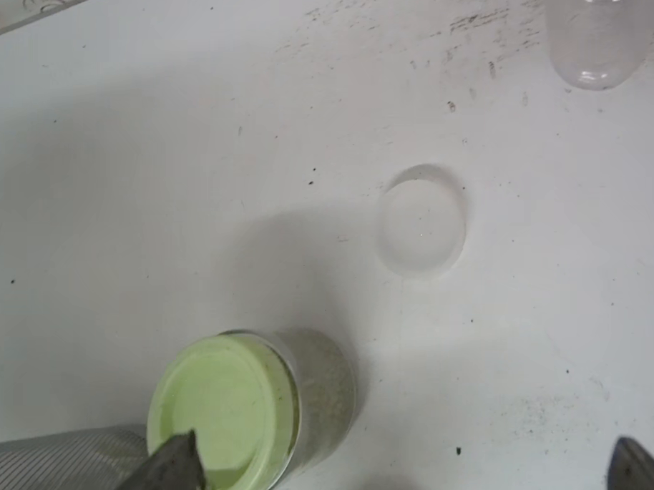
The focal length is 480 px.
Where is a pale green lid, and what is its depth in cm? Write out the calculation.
Location: (224, 392)
Opposite edges: (176, 356), (276, 481)
Apparent size = sqrt((276 - 176)^2 + (481 - 356)^2) = 160 px
Physical size: about 8.1 cm
Depth = focal length * physical size / apparent size = 480 * 8.1 / 160 = 24.3 cm
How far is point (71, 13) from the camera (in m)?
0.519
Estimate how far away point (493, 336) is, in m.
0.320
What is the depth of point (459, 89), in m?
0.368
